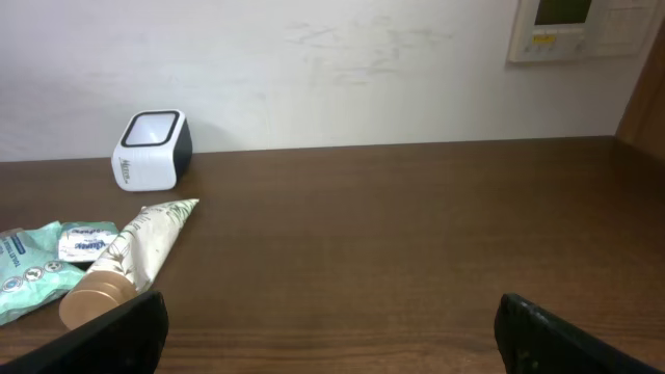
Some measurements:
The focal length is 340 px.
- how far is the teal packet at (37,278) in front of gripper along the direction its pointing
[mm]
- Only counting the approach direction, the teal packet at (37,278) is forward of the fingertip plane by 163 millimetres.
- In this picture, the white Pantene tube is left of the gripper or right?
- The side of the gripper that the white Pantene tube is on is the left.
- Would the white Pantene tube remain out ahead of the end effector after it moves 300 millimetres forward? Return a boolean.
- False
- Is the teal packet at (37,278) right of the gripper or left of it?
- With respect to the fingers, the teal packet at (37,278) is located on the left.
